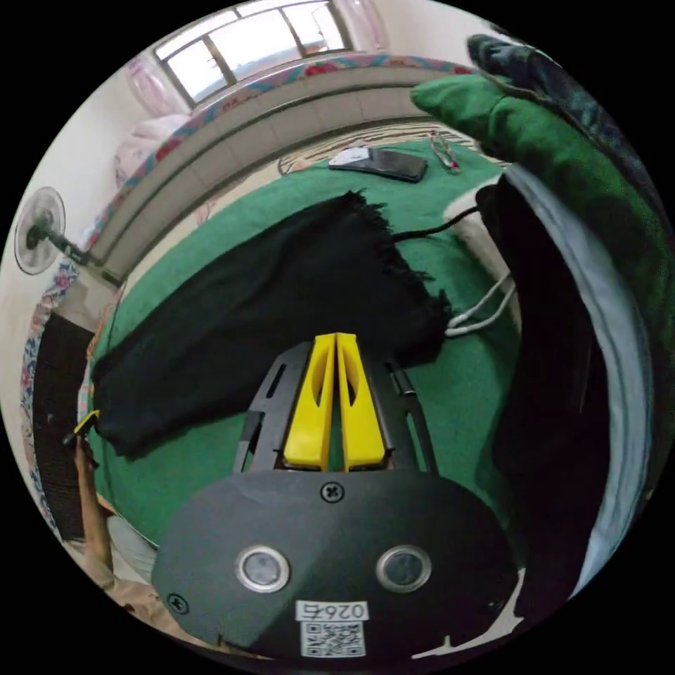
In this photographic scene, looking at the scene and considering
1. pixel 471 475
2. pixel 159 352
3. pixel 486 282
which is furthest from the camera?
pixel 159 352

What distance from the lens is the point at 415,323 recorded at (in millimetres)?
186

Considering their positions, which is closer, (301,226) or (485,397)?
(485,397)

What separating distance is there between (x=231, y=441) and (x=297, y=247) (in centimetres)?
26.0

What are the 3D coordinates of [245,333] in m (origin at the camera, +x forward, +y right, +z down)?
(0.230, -0.116, -0.013)

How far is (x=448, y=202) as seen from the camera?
238mm

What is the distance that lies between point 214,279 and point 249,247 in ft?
0.26

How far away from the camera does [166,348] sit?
0.28 meters

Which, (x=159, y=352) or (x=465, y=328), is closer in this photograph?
(x=465, y=328)

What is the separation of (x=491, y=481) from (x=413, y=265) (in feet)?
0.81

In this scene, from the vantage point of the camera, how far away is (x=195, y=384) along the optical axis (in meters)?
0.23

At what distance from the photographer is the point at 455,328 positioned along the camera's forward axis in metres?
0.18

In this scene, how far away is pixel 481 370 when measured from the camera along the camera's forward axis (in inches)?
6.34

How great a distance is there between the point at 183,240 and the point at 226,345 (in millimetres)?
441

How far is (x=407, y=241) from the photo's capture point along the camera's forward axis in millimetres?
232

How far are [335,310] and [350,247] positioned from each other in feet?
0.29

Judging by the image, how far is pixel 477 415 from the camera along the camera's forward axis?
149 mm

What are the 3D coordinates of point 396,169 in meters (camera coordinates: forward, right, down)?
(0.276, 0.109, -0.324)

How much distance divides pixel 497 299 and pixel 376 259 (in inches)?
5.83

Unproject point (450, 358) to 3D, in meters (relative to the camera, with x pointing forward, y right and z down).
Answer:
(0.173, 0.107, 0.014)

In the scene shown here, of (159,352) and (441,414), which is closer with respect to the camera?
(441,414)

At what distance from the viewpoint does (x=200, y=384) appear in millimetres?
230

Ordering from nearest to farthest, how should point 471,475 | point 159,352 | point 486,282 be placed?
1. point 471,475
2. point 486,282
3. point 159,352
